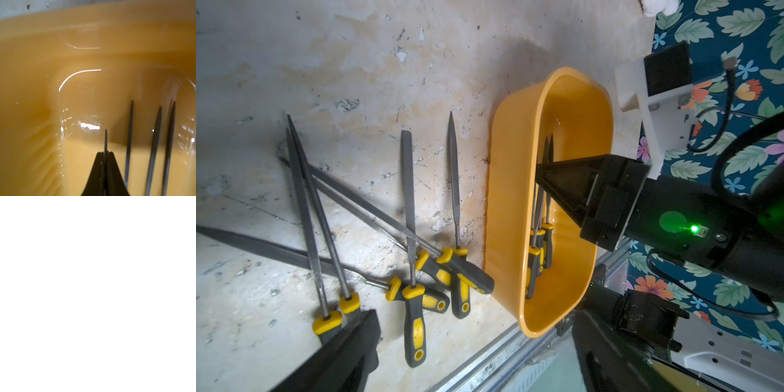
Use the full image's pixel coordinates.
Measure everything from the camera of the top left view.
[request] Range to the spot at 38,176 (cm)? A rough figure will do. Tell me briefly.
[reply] The spot at 38,176 has a depth from the camera of 10 cm.
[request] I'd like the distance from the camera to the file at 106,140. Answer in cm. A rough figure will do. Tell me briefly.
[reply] From where the picture was taken, the file at 106,140 is about 11 cm away.
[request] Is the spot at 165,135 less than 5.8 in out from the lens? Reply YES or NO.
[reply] YES
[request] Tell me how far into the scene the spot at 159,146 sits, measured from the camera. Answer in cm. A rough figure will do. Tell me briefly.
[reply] The distance between the lens and the spot at 159,146 is 10 cm.
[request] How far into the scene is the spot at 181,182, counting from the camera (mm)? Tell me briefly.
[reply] The range from the camera to the spot at 181,182 is 107 mm.
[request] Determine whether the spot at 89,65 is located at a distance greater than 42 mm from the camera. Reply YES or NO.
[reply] YES
